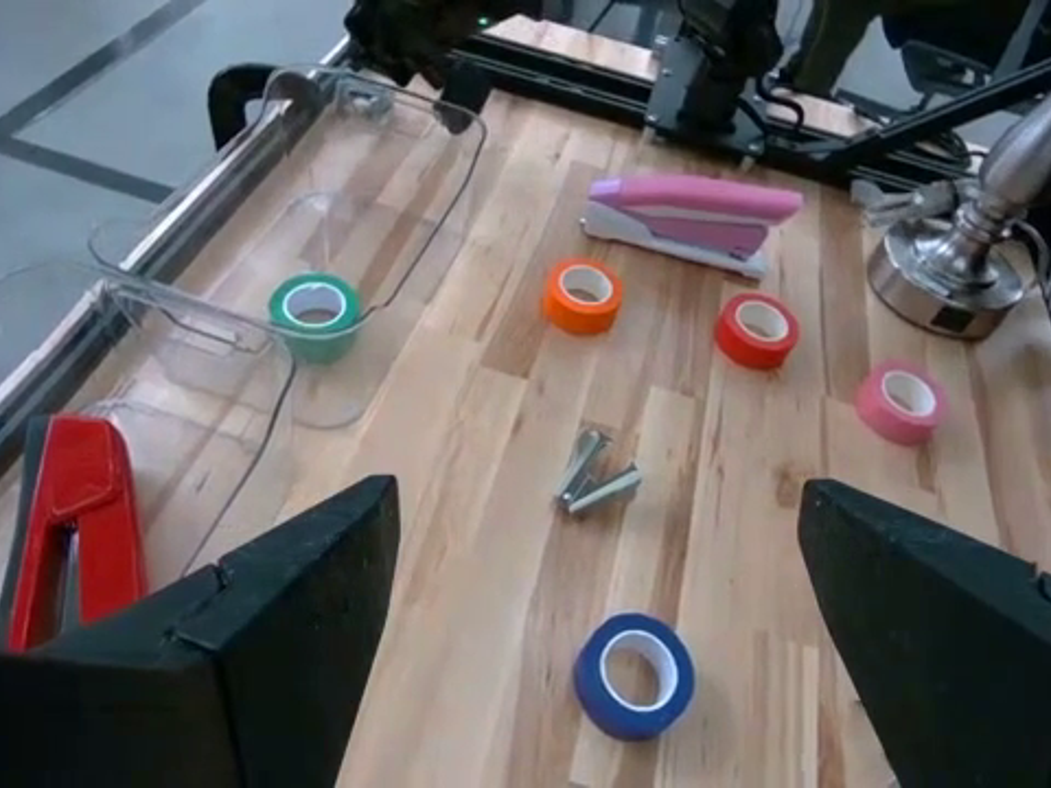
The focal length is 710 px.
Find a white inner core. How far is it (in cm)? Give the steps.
Location: (911, 397)
Edge pixels: (882, 379), (935, 406)
Apparent size = √((935 − 882)² + (406 − 379)²) = 59 px
True size ≈ 4.3 cm
Distance from the camera = focal length × true size ÷ apparent size = 710 × 4.3 ÷ 59 = 51.7 cm
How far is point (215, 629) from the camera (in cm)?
6.1
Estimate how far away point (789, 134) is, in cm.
77.1
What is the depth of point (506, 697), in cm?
38.2
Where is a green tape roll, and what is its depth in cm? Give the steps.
Location: (312, 307)
Edge pixels: (270, 318), (360, 318)
Apparent size = 360 − 270 = 90 px
True size ≈ 6.2 cm
Distance from the camera = focal length × true size ÷ apparent size = 710 × 6.2 ÷ 90 = 48.9 cm
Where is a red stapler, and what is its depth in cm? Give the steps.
Location: (75, 578)
Edge pixels: (19, 528), (138, 547)
Apparent size = √((138 − 19)² + (547 − 528)²) = 121 px
True size ≈ 5.8 cm
Distance from the camera = focal length × true size ÷ apparent size = 710 × 5.8 ÷ 121 = 34.0 cm
